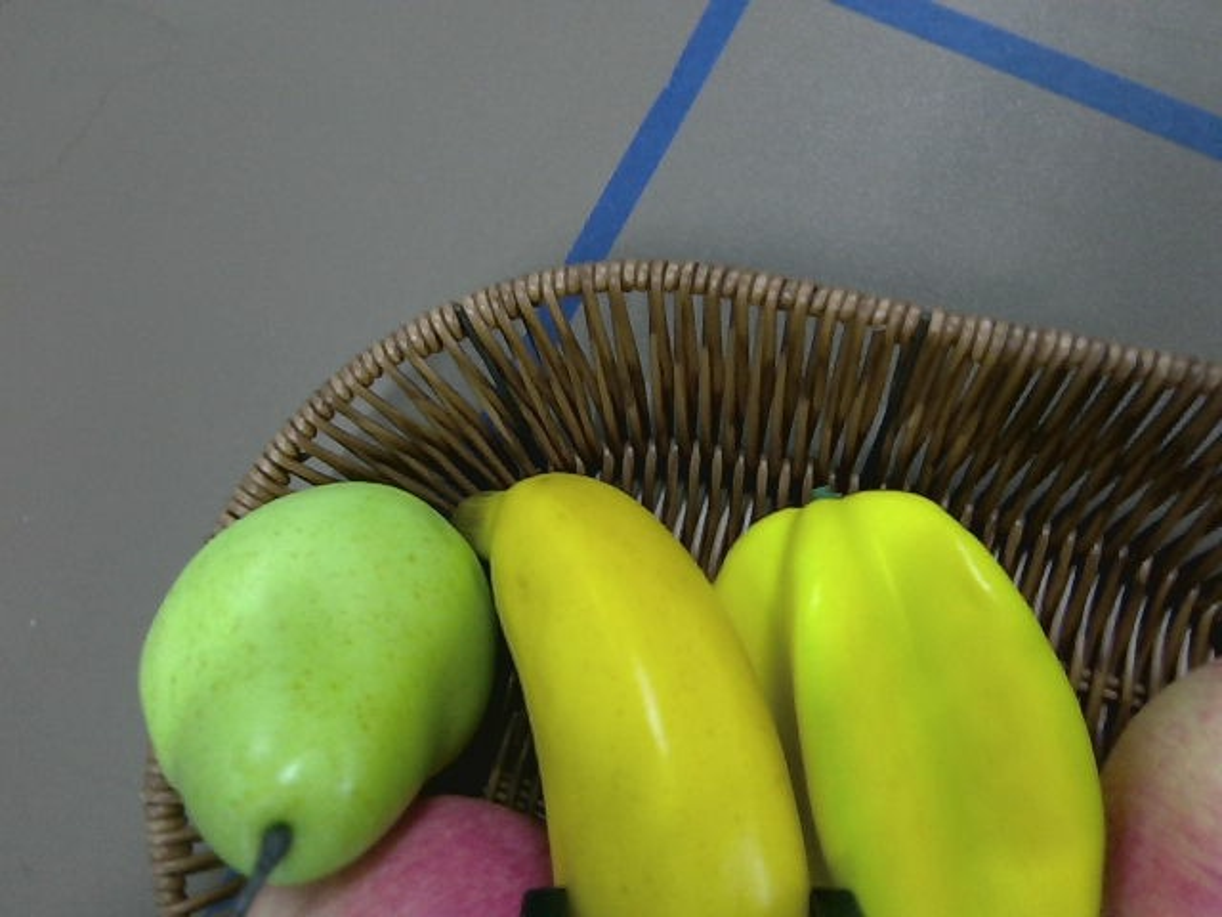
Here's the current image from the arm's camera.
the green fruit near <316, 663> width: 72 mm
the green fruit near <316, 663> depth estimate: 160 mm
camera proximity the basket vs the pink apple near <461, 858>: the pink apple
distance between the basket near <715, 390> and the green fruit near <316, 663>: 110 mm
